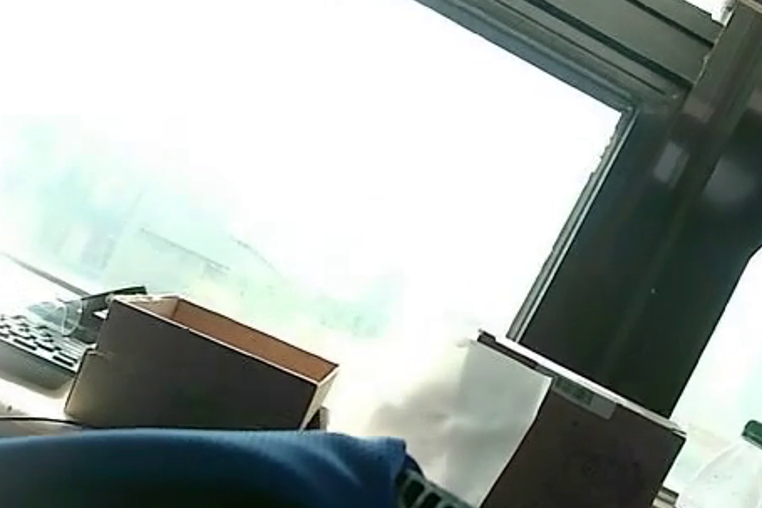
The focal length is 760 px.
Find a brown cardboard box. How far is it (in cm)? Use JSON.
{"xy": [171, 362], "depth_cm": 67.9}
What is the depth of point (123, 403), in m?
0.683
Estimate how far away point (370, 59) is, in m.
0.840
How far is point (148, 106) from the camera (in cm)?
86.4
